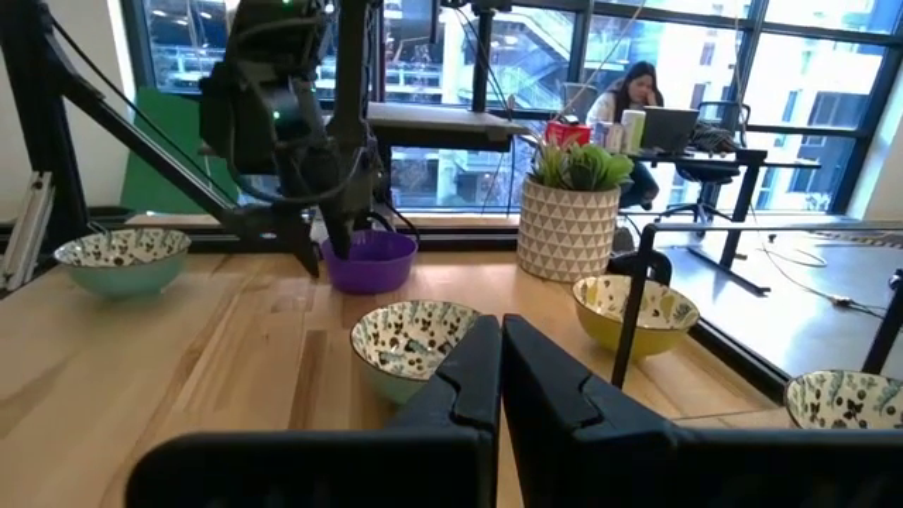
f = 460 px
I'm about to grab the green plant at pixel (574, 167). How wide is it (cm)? 6.0 centimetres wide.
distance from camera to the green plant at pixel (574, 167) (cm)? Estimated at 59.8 centimetres.
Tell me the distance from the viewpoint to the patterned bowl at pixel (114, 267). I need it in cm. The depth is 45.1 centimetres.
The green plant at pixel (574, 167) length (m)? I'd guess 0.127 metres.
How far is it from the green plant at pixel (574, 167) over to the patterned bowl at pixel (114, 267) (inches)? I'd say 20.9 inches.
